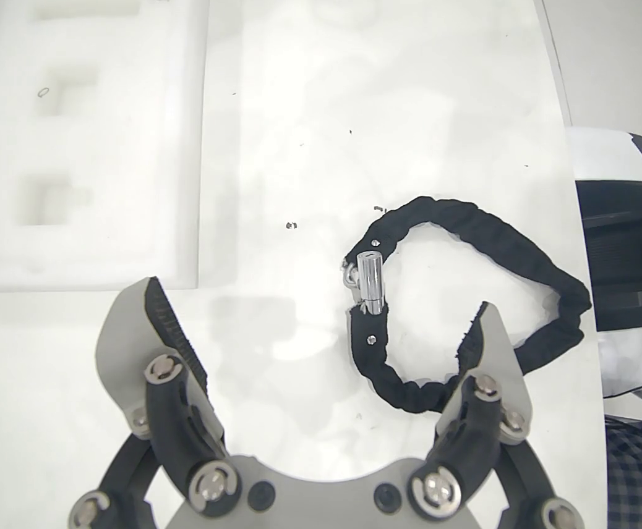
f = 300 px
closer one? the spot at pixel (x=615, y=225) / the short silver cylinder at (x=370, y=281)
That's the short silver cylinder at (x=370, y=281).
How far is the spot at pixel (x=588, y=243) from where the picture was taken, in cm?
Approximately 61.0 centimeters.
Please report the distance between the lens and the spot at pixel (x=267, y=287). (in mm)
250 millimeters.
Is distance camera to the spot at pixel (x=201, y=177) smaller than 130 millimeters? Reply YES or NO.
NO
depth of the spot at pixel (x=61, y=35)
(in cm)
Close to 24.5 centimeters.
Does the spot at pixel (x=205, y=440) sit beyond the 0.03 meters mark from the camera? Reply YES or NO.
YES
